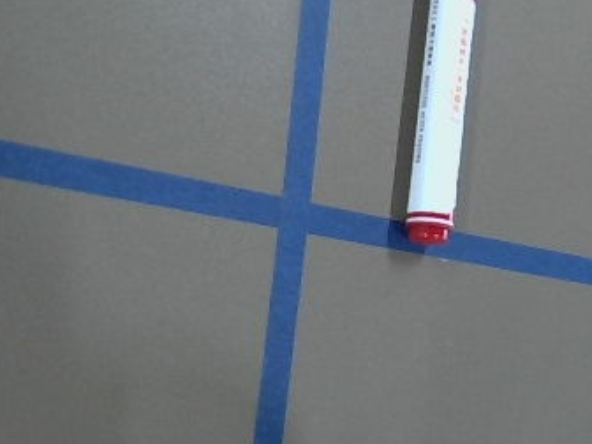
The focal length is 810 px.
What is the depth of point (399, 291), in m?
0.27
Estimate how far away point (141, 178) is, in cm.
23.7
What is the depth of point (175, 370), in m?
0.24
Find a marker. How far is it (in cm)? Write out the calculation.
Position in the image: (444, 85)
Edges: (421, 77), (467, 82)
Size in pixels = √((467 - 421)² + (82 - 77)²) = 46 px
Physical size ≈ 1.5 cm
Depth = focal length · physical size / size in pixels = 810 · 1.5 / 46 = 26.4 cm
